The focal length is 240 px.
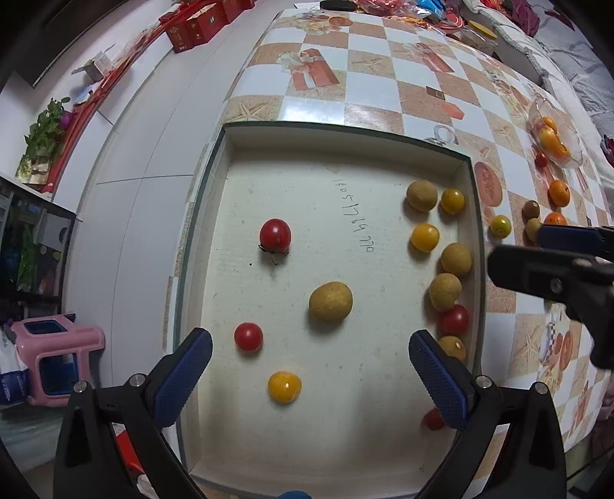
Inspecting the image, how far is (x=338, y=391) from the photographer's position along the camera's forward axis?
15.3 cm

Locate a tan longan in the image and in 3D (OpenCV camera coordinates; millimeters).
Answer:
(330,301), at (13, 24, 141)

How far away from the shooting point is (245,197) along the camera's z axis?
7.06 inches

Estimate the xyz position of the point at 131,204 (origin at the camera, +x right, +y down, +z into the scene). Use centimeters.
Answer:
(-79.6, -25.6, 81.9)

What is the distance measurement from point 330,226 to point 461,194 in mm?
115

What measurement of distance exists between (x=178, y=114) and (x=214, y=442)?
130.5cm

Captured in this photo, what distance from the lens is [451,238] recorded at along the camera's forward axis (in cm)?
17.3

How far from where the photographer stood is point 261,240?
0.15m

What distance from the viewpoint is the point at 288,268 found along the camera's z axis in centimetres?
16.8

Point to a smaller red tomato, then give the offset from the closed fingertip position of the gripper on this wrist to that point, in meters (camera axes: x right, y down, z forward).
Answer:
(248, 337), offset (-0.039, 0.014, 0.013)

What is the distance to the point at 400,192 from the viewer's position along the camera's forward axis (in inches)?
7.04

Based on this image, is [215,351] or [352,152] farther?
[352,152]

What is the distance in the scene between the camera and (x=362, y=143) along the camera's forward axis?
16.9cm

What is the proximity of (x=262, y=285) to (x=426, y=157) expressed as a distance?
169mm

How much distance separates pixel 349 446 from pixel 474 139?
33.1 cm

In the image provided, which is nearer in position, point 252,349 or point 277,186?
point 252,349

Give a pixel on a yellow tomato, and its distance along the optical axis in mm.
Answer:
[284,387], 137 mm

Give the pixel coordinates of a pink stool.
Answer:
[58, 361]

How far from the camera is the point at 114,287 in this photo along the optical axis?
0.76 m

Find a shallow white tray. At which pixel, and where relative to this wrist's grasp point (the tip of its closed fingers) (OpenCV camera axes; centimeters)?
(345, 133), offset (2.8, -13.3, 3.0)

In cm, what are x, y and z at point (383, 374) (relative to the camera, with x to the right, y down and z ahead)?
(5.5, 8.3, 15.5)
